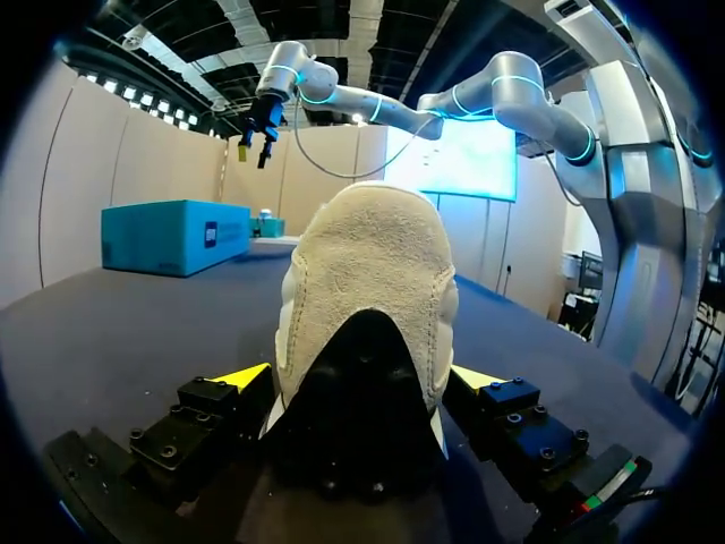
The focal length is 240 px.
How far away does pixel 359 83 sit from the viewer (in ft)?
11.40

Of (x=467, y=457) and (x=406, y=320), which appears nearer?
(x=406, y=320)

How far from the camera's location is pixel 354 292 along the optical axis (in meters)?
0.07

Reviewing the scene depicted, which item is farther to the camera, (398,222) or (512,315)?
(512,315)

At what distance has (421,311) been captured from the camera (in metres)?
0.07

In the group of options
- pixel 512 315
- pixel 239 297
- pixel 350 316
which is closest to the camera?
pixel 350 316

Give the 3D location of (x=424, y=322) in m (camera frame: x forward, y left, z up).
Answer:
(0.067, -0.018, -0.013)

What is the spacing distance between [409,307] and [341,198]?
0.125 ft

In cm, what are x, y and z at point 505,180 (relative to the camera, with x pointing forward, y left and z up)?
(131.1, -98.1, 65.3)

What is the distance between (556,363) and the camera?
183 millimetres

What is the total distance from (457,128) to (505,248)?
4.333ft

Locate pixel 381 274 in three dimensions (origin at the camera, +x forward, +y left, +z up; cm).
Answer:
(6.6, -0.6, 0.1)

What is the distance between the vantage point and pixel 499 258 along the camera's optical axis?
7.096 feet

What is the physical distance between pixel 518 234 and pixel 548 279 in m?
0.69

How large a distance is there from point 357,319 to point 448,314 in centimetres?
3.6

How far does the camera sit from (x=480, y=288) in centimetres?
52.1

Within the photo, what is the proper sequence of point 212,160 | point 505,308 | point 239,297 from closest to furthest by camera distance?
point 239,297
point 505,308
point 212,160

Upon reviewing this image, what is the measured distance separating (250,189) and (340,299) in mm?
2764

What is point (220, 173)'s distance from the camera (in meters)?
2.35

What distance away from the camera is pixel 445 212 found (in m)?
2.09

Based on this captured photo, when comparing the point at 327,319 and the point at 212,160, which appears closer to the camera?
the point at 327,319

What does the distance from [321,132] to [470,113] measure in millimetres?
2031

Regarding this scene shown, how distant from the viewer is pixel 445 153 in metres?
1.53
